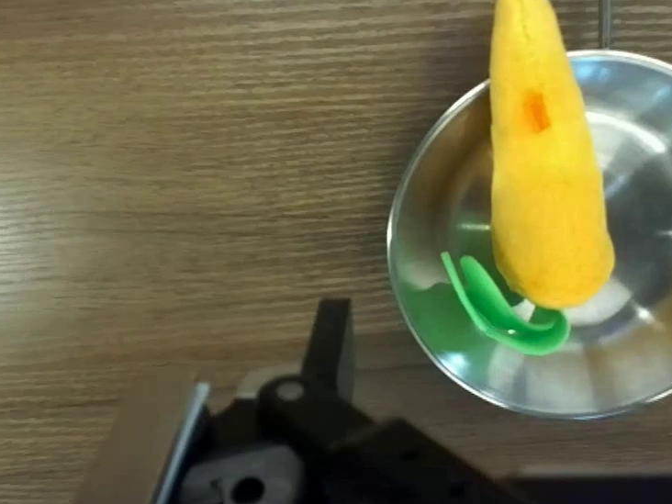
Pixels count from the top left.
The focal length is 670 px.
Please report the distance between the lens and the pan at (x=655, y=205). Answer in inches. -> 9.4 inches
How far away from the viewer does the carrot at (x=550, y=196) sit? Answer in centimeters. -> 19.7 centimeters
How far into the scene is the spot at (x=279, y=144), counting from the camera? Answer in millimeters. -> 264 millimeters
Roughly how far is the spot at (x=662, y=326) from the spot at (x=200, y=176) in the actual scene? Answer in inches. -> 7.5 inches
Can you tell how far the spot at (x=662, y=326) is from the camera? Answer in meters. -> 0.249 meters
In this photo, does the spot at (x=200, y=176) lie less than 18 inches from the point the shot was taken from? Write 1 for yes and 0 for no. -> 1
